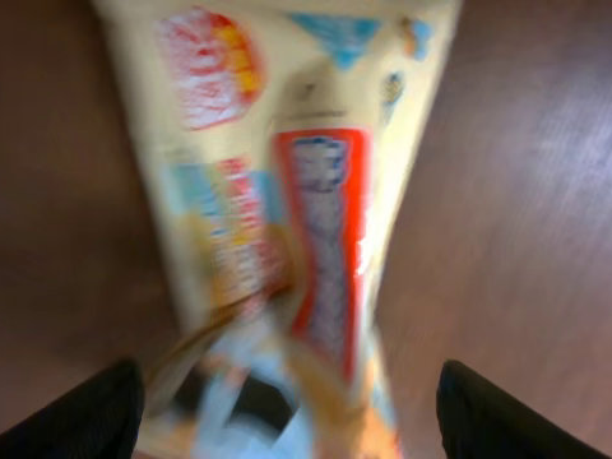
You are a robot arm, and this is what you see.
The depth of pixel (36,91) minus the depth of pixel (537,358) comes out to -1.5 inches.
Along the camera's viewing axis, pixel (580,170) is 7.4 inches out.
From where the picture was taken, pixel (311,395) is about 6.2 inches away.
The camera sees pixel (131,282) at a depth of 7.8 inches.
